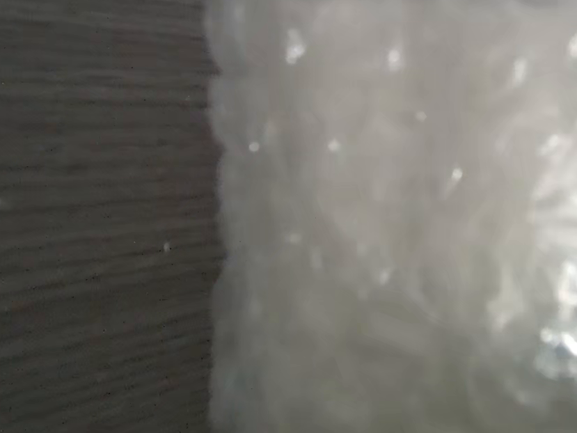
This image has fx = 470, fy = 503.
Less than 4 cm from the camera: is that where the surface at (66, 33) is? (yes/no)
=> no
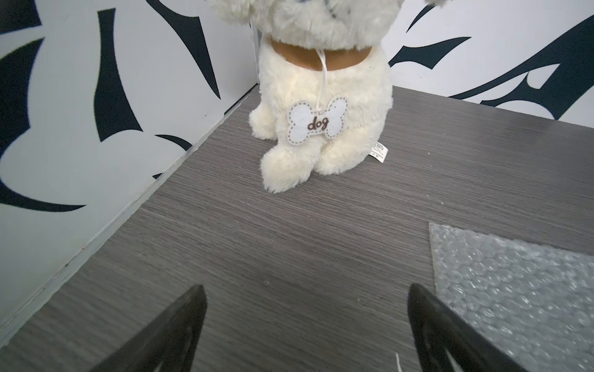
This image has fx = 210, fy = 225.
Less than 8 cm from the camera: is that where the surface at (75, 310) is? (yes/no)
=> no
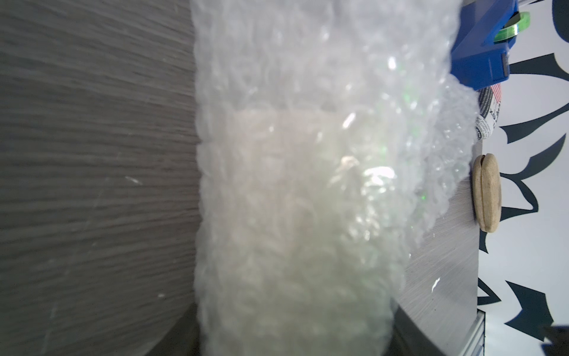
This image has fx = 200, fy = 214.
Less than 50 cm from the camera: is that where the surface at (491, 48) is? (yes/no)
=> yes
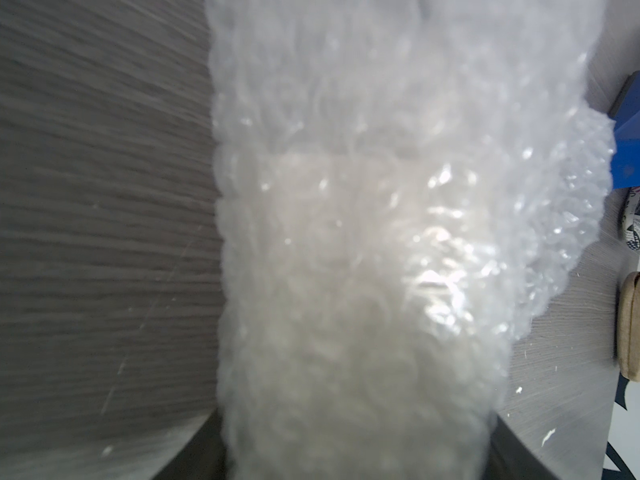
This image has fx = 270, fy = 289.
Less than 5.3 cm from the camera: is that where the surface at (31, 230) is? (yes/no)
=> no
